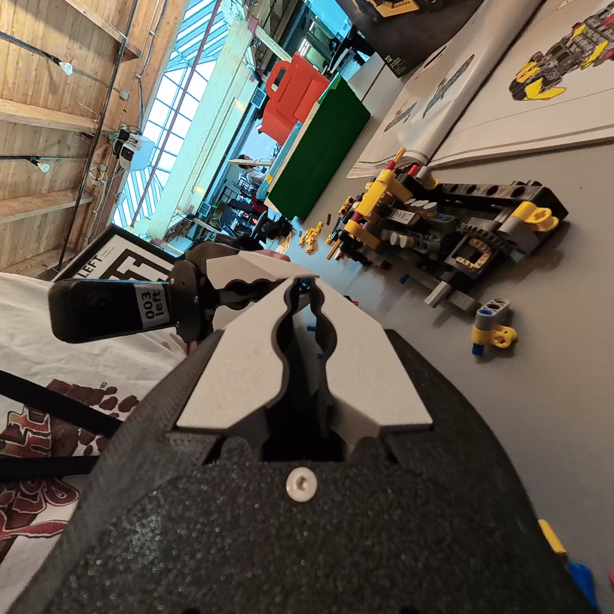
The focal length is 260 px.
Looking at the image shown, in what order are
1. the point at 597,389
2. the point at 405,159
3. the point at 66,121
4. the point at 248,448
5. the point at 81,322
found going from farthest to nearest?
the point at 66,121 → the point at 405,159 → the point at 81,322 → the point at 597,389 → the point at 248,448

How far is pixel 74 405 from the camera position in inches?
9.08

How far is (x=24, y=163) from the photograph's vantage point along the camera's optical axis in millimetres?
3313

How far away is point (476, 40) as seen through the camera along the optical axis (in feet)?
0.805

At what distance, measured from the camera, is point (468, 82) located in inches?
9.19

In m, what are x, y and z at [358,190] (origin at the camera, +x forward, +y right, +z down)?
(0.403, 0.081, -0.182)

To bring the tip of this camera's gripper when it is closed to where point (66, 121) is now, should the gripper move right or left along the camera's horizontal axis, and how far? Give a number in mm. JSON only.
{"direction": "left", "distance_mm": 3050}

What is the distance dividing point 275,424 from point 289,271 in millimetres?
106

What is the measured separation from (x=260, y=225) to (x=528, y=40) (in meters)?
0.950

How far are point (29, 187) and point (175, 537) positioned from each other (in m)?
5.471

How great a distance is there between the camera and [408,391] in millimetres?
72

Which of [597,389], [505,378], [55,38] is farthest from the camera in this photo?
[55,38]

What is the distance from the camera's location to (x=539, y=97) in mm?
174

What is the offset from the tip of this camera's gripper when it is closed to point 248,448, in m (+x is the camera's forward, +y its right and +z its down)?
(-0.094, -0.012, 0.047)

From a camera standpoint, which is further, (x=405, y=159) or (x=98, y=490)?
(x=405, y=159)

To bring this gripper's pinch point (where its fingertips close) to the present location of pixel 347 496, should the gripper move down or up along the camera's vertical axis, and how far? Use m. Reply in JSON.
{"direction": "down", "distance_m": 0.050}

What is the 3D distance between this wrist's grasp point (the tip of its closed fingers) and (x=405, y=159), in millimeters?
217

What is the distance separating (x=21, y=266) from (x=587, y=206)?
6.038 meters

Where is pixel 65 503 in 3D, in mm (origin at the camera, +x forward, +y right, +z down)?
(200, -188, 153)

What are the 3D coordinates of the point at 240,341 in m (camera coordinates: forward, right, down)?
(0.090, -0.023, 0.012)

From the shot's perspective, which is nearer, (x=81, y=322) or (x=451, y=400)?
(x=451, y=400)

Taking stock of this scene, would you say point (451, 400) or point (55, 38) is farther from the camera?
point (55, 38)

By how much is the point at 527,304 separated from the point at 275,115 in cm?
155.8

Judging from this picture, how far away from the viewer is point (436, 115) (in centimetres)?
25.7

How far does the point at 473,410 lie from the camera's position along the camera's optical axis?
67 mm

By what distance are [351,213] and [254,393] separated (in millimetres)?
276

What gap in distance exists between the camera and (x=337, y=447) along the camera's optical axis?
184 millimetres
